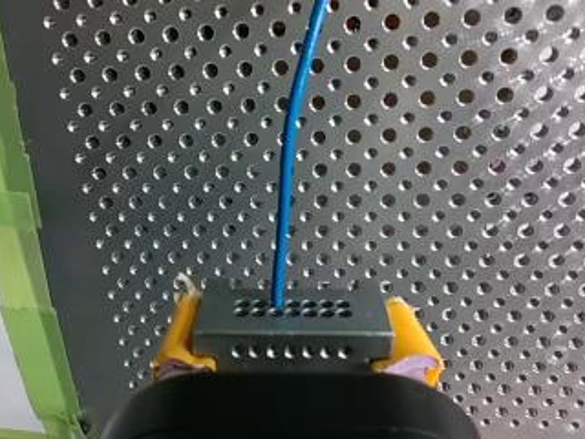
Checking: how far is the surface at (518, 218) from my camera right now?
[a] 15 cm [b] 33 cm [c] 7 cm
b
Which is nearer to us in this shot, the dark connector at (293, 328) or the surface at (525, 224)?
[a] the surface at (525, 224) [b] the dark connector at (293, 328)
b
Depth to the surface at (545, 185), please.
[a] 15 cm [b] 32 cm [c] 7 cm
b
